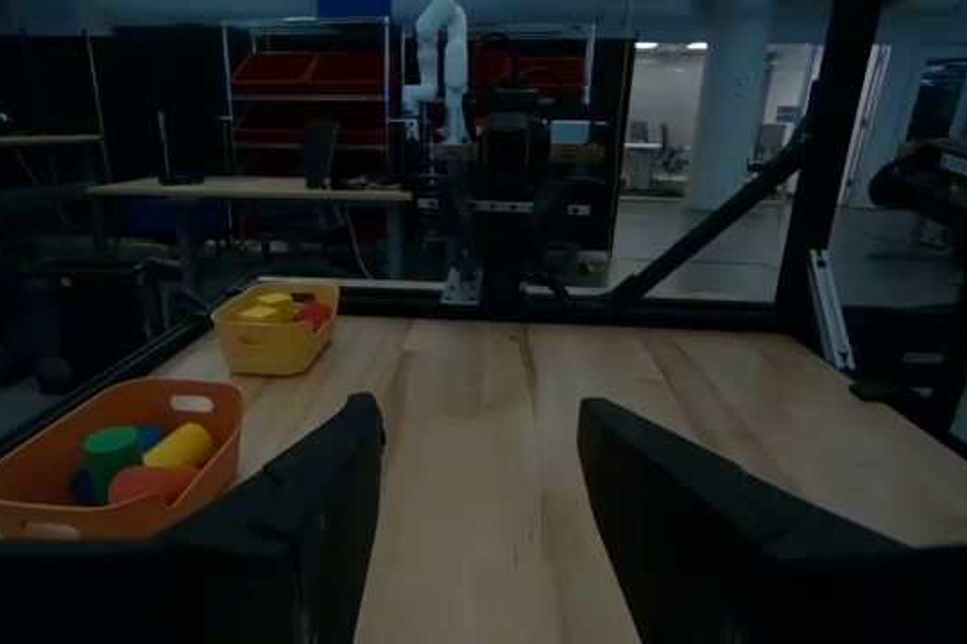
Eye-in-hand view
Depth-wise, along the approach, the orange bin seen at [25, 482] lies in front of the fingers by 0.191 meters.
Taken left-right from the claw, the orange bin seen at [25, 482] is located 0.255 meters left.
